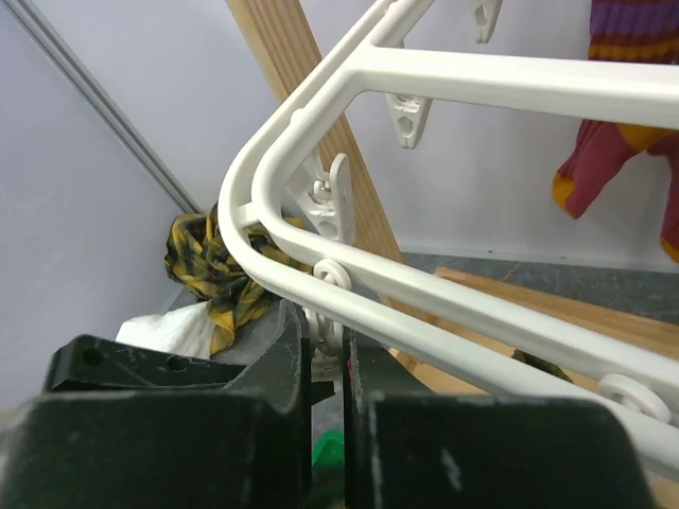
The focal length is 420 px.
I'm wondering how far the spot at 578,334 is from the white clip at 331,331.
6.1 cm
distance from camera to the white clip at 331,331?
11.6 cm
The spot at 673,101 is how far from the camera?
10.7 cm
What depth does the camera see the spot at 174,173 at?
92.7 cm
What's the camera's distance to the spot at 153,19?
61.9 cm
Pick the nearer of the spot at 556,124 and the spot at 578,334.
the spot at 578,334
Now find how far the spot at 153,19 is from the spot at 174,173.
36.3 cm
